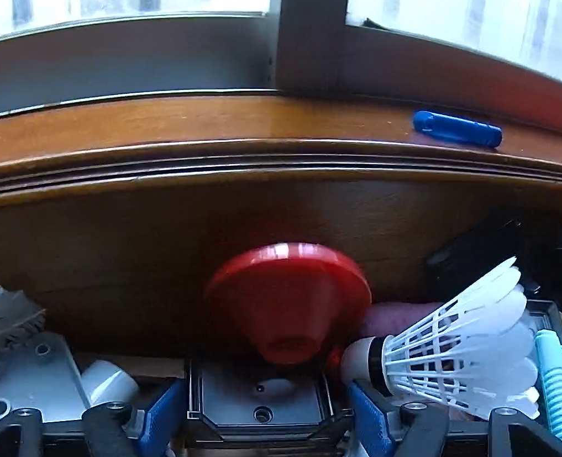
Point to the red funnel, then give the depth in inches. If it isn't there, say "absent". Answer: (x=287, y=296), 5.8 inches
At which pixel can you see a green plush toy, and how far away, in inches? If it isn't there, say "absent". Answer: absent
